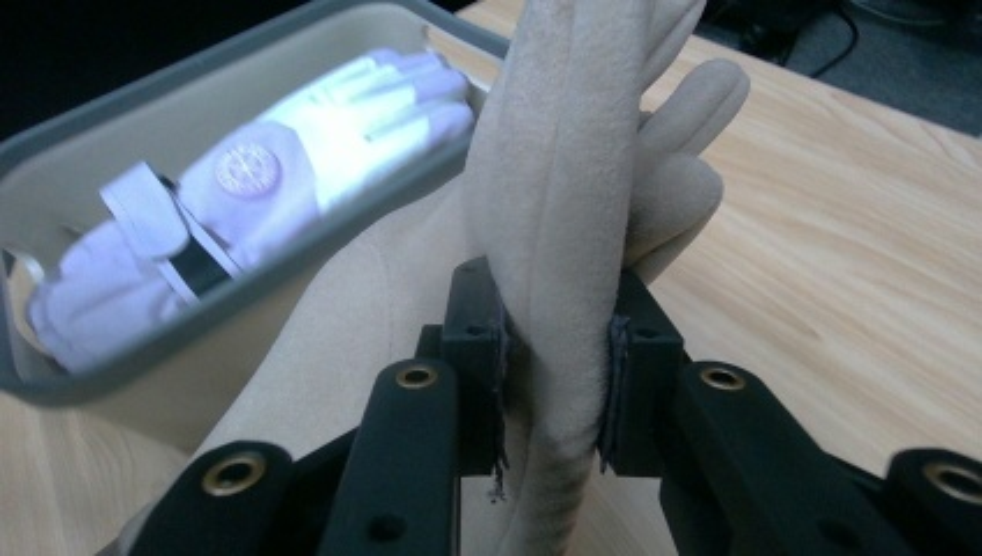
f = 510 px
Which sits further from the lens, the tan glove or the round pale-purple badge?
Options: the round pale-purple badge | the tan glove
the round pale-purple badge

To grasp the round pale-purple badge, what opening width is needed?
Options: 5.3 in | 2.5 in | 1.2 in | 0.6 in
1.2 in

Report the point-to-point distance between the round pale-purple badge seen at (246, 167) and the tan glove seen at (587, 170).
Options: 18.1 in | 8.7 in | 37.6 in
8.7 in

